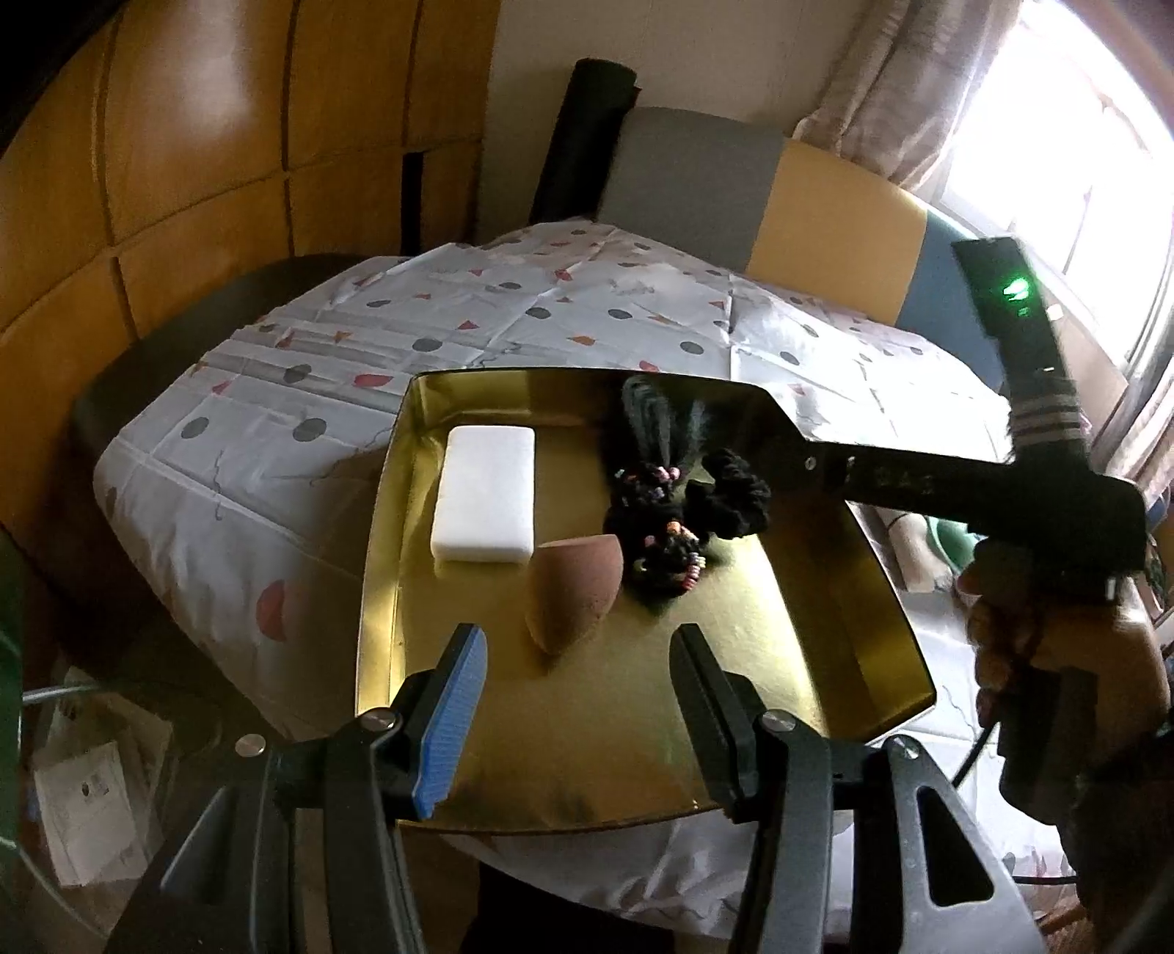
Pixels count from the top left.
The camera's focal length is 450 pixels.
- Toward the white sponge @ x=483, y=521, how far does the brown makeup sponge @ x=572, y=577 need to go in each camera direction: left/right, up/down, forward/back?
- 5.1cm to the left / 2.6cm up / 3.9cm forward
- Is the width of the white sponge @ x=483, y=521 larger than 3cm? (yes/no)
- yes
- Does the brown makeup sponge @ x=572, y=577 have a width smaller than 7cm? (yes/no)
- yes
